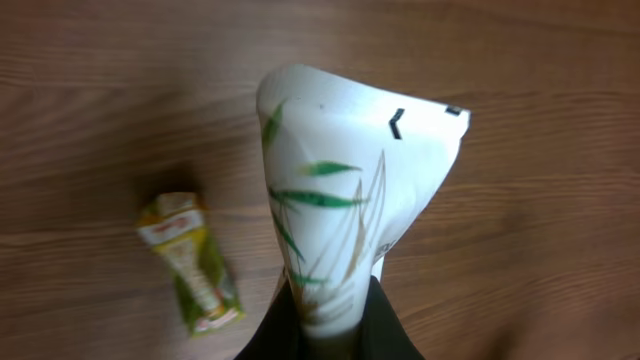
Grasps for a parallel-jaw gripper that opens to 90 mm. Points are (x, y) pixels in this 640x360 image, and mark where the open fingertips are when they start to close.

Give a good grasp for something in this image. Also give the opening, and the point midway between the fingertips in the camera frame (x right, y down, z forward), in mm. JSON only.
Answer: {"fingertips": [[162, 271], [226, 246]], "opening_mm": 61, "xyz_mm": [-122, 75, 312]}

